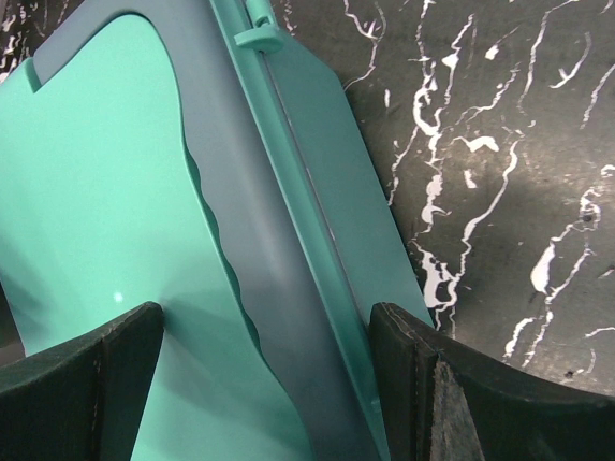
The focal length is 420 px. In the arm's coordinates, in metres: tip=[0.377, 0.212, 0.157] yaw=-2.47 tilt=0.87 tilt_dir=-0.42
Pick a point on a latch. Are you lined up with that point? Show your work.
Latch: at (262, 38)
Spot straight below the gripper: (265, 309)
Offset right in the image ≈ 0.004 m
Offset up in the image ≈ 0.087 m
Image right, in the arm's axes = (cos(yaw), sin(yaw)) = (cos(-2.47), sin(-2.47)) = (-0.783, -0.622)
Image up, in the arm's axes = (-sin(yaw), cos(yaw)) = (0.622, -0.783)
Move = offset right * image right + offset up * image up = 0.004 * (-0.783, -0.622) + 0.087 * (0.622, -0.783) = (0.051, -0.071) m
Target = tip + move = (0.377, 0.212) + (0.051, -0.071) = (0.428, 0.141) m
Length of the move = sqrt(0.051^2 + (-0.071)^2) = 0.087 m
Lined up (within 0.02 m)? 0.087 >= 0.02, so no
